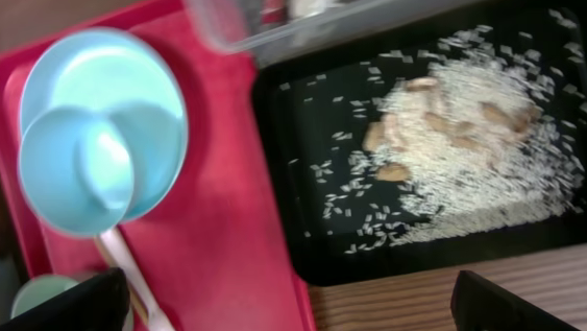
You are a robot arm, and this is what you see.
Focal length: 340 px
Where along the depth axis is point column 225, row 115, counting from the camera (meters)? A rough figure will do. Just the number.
0.32
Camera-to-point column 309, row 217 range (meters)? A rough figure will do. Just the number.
0.32
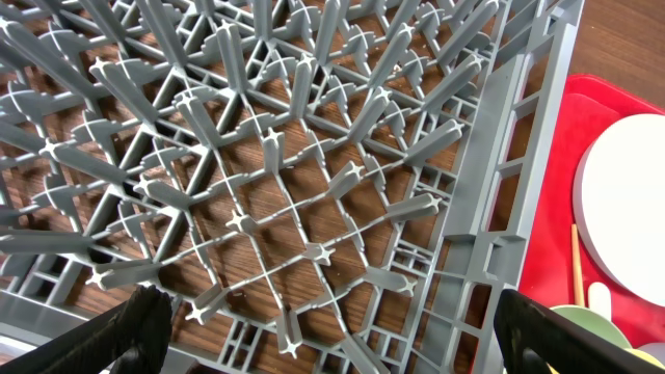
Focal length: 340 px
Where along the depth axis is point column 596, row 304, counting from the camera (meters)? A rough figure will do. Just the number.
0.30
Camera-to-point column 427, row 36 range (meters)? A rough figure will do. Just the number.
0.32
